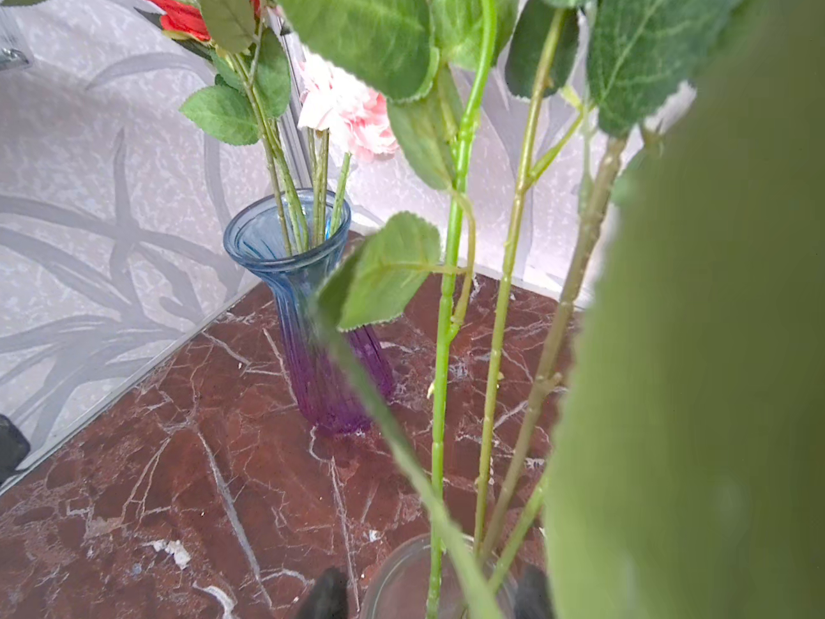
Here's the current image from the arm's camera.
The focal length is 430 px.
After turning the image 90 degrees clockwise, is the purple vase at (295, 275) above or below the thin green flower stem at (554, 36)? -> above
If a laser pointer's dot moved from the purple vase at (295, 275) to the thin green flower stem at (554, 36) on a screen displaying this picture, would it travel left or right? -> right
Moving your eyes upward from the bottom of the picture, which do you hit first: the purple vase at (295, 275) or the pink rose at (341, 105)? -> the purple vase
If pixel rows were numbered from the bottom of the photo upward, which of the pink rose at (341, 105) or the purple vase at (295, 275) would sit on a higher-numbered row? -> the pink rose
